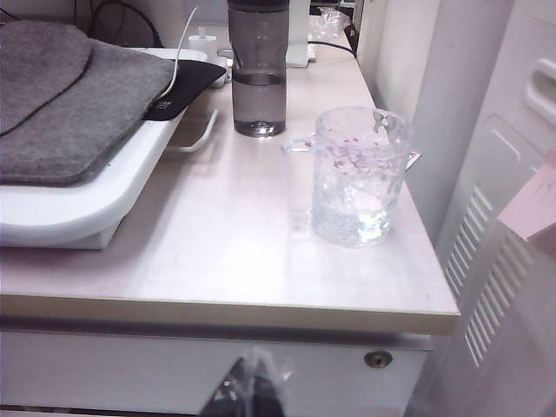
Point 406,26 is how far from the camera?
0.585 m
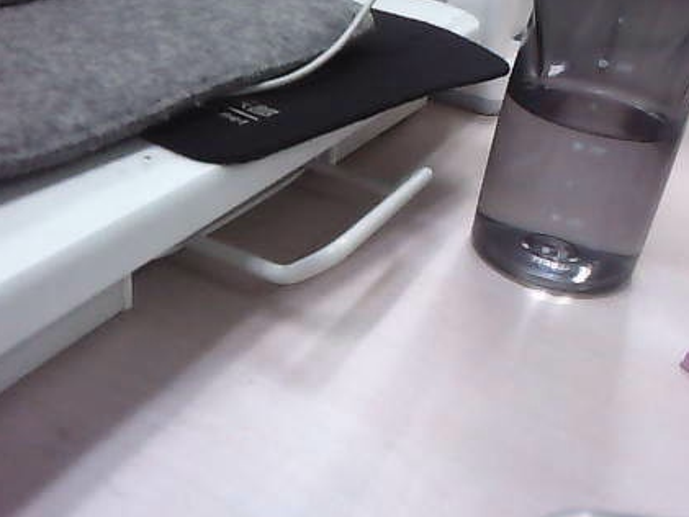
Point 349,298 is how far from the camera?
0.273 m
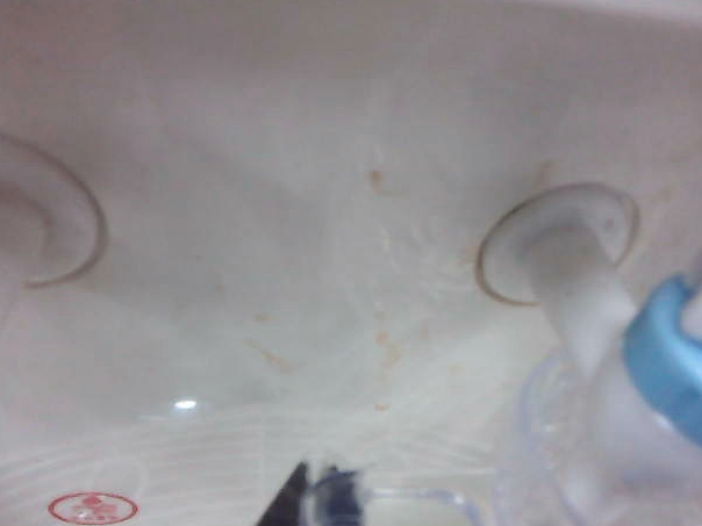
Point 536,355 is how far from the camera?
0.135 m
